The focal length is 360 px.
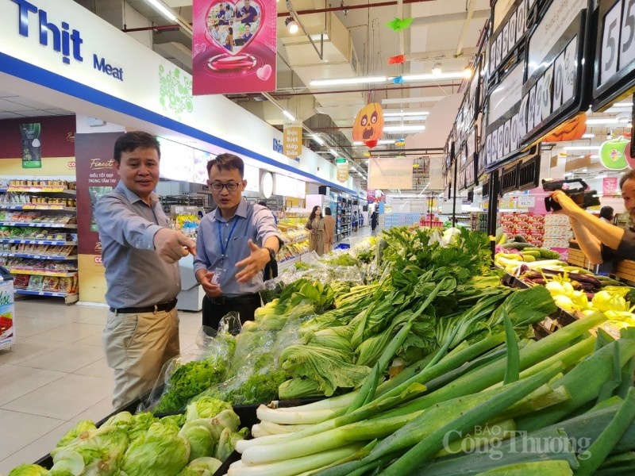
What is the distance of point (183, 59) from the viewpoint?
9.45 metres

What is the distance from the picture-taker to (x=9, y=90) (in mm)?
4508

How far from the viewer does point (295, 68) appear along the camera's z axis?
770cm

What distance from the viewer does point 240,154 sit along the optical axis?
9.49m

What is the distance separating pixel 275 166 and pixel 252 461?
1137 centimetres

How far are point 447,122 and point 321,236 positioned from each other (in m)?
5.17

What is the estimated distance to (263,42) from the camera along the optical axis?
391 centimetres

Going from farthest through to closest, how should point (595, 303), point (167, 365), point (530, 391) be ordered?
point (595, 303), point (167, 365), point (530, 391)

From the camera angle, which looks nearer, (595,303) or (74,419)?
(595,303)

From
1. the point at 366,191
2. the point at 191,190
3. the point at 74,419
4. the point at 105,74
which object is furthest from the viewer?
the point at 366,191

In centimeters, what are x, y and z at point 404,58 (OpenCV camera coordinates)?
(139, -288, 584)

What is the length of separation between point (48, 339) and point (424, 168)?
13.1 metres

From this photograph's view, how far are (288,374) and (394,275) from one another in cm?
58

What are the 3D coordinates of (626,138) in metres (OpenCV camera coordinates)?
(7.23, -2.33, 8.53)

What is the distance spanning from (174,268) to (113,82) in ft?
14.5

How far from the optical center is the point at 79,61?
480 centimetres

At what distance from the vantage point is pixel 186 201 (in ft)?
27.4

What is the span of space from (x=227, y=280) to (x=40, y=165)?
25.1 feet

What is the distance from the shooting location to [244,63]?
157 inches

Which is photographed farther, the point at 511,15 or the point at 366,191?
the point at 366,191

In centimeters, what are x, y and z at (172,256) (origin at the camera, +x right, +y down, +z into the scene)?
(-66, 8, 166)

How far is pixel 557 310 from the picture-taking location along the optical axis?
4.55ft
